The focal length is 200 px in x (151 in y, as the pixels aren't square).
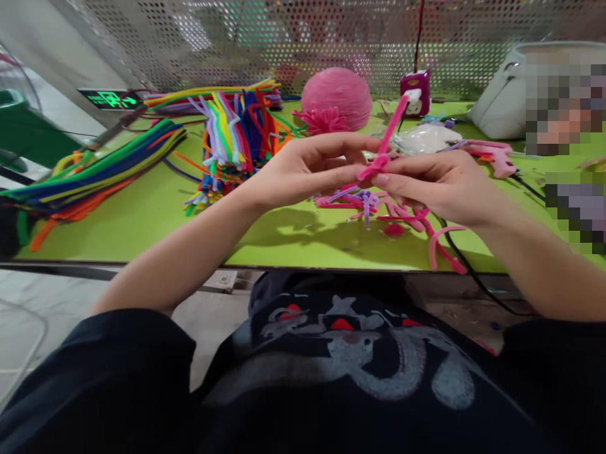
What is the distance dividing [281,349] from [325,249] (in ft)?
0.467

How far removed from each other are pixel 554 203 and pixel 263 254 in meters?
0.447

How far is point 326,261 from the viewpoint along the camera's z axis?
0.825 ft

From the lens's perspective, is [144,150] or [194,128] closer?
[144,150]

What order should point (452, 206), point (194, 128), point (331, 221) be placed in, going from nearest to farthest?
point (452, 206)
point (331, 221)
point (194, 128)

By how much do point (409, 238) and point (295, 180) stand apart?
0.188 m

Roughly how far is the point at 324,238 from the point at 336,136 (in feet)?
0.531

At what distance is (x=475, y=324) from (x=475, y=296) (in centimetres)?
17.7

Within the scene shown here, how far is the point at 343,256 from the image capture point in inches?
9.89

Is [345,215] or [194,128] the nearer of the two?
[345,215]

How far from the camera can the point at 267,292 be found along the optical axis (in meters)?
0.417

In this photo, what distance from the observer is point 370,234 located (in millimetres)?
265

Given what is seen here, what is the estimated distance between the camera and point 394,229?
0.869 feet

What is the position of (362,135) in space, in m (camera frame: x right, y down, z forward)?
(0.051, -0.103, 0.163)

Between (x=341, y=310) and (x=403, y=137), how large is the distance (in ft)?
1.437

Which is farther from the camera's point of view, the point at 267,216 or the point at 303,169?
the point at 267,216

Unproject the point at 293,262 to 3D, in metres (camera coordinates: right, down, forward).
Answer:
(-0.011, 0.061, 0.257)

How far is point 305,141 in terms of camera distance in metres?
0.172

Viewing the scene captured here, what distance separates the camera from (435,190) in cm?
14.4

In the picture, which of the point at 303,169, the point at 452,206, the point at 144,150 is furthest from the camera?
the point at 144,150

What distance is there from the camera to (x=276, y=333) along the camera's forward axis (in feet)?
0.719

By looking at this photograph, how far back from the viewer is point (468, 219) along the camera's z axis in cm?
14.2

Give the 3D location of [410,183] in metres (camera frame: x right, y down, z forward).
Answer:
(0.089, -0.048, 0.152)
